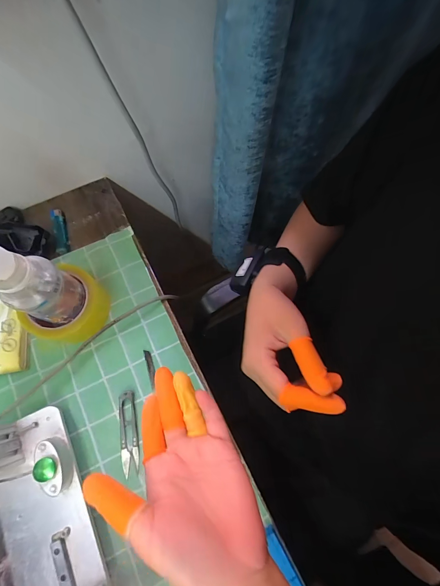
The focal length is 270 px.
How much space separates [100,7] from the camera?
29.4 centimetres

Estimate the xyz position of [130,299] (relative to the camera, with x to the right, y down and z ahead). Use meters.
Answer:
(-0.136, 0.010, 0.414)

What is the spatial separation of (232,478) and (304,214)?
0.330 meters

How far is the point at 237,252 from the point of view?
0.660m

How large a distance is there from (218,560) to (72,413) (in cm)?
27.9

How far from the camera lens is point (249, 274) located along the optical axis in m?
0.384

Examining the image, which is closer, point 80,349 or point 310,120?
point 80,349

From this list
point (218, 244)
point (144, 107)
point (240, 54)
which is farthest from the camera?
point (218, 244)

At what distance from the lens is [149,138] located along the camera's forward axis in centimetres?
46.4

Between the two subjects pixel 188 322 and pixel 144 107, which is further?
pixel 188 322

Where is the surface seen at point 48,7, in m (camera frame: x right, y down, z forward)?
(-0.155, -0.258, 0.248)

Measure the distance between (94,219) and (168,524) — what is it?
16.65 inches

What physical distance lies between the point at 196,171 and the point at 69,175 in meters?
0.228

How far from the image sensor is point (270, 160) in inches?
20.58

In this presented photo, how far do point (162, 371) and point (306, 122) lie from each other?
0.438 meters

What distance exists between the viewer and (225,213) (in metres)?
0.557

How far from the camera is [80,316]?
35.8cm

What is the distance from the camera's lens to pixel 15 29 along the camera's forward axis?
0.882 feet

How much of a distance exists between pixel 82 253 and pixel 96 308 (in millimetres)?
115

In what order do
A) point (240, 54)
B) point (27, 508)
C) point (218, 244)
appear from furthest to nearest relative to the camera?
1. point (218, 244)
2. point (27, 508)
3. point (240, 54)

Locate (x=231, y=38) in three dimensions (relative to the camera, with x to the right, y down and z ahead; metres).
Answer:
(0.012, -0.258, 0.277)

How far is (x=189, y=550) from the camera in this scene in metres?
0.161

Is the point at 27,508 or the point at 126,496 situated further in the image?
the point at 27,508
